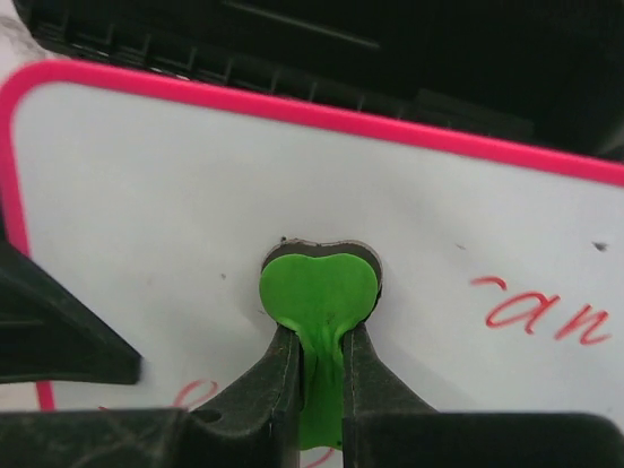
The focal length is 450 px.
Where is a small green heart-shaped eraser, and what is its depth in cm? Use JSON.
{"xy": [319, 296], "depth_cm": 12.6}
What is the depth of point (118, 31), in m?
0.278
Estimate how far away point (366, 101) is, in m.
0.272
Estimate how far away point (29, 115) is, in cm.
12.9
